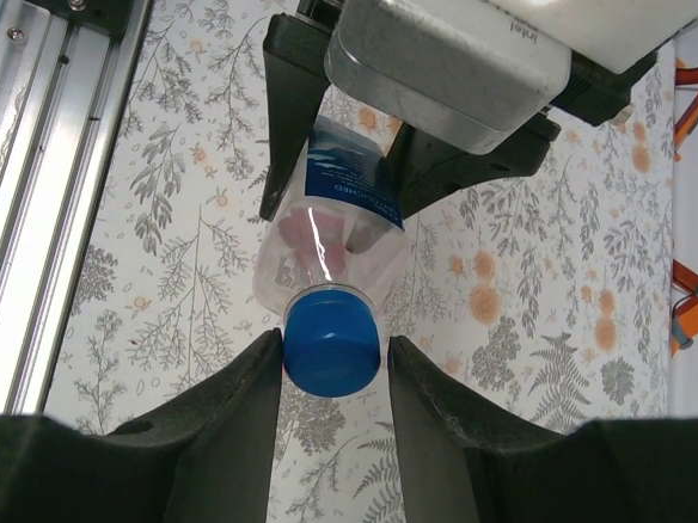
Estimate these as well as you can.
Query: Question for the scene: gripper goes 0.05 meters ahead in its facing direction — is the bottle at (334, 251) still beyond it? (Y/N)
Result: N
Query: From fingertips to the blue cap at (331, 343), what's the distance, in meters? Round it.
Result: 0.01
